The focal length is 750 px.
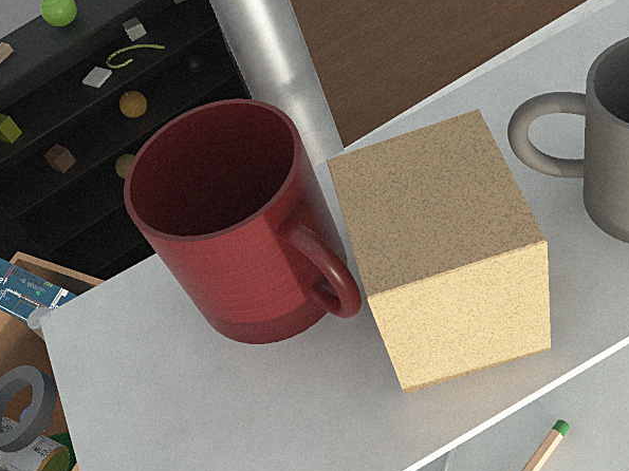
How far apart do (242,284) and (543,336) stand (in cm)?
13.9

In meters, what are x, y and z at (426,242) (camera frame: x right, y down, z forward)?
(0.044, 0.003, 0.297)

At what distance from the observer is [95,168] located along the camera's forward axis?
206.2 centimetres

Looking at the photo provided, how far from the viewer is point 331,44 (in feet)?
8.56

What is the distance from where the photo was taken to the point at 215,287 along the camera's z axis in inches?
13.92

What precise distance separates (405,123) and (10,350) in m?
0.83

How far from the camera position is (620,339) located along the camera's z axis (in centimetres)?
34.5

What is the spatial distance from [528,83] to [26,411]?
83.7 cm

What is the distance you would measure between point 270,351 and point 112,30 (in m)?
1.64

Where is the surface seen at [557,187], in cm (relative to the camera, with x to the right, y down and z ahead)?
(13.1, -2.6, 40.5)

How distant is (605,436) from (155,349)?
31.7cm

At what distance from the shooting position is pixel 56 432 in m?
1.13

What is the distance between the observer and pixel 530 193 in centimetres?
40.7

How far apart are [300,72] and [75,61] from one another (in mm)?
1165

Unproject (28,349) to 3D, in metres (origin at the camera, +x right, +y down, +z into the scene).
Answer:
(-0.423, 0.168, 1.116)

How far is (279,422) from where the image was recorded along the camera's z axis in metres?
0.36

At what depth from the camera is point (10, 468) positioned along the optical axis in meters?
1.00

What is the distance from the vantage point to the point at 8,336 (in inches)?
42.50
